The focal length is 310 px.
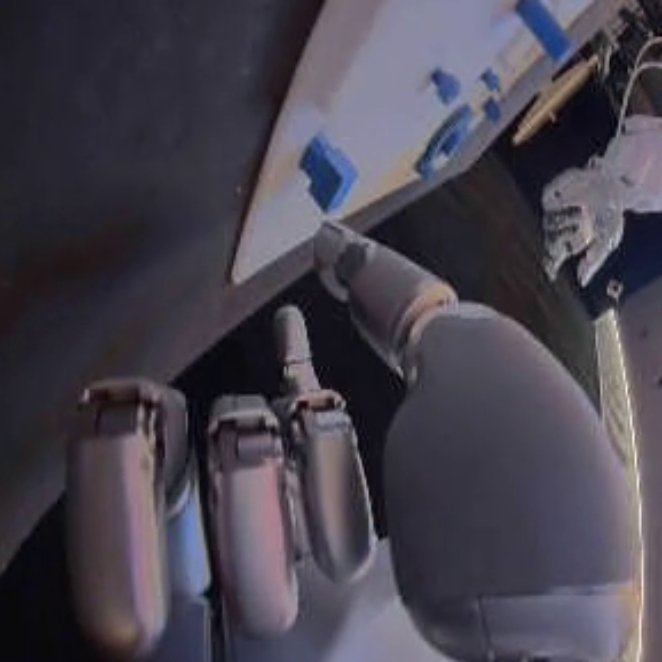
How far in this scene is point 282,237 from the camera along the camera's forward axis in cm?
20.5

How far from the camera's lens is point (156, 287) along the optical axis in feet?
0.46

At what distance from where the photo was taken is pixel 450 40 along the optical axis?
12.2 cm

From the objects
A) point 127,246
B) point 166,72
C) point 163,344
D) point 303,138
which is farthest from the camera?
point 163,344

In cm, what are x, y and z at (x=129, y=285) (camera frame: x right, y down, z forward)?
(-8.8, -1.7, 12.0)

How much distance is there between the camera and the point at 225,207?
0.14 m

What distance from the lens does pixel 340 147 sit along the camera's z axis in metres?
0.16

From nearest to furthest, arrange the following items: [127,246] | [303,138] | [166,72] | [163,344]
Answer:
[166,72]
[127,246]
[303,138]
[163,344]

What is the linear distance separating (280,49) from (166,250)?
0.08m

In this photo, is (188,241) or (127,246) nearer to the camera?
(127,246)

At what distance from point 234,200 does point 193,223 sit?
0.89 inches

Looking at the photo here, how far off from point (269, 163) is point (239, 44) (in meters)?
0.06

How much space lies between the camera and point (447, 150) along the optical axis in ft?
0.94

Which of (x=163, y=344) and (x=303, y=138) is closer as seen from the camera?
(x=303, y=138)

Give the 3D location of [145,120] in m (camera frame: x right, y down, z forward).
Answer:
(-0.055, -0.049, 0.075)

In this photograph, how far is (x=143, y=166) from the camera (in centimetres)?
8.6

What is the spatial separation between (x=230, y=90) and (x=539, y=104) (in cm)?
182.0

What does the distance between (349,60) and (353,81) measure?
0.01 meters

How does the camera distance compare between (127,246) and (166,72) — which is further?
(127,246)

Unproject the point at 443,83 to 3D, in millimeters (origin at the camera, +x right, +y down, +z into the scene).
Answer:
(54, -104, 134)

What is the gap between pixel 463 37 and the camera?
0.419 feet

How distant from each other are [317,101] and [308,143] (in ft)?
0.07

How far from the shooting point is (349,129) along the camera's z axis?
150 mm
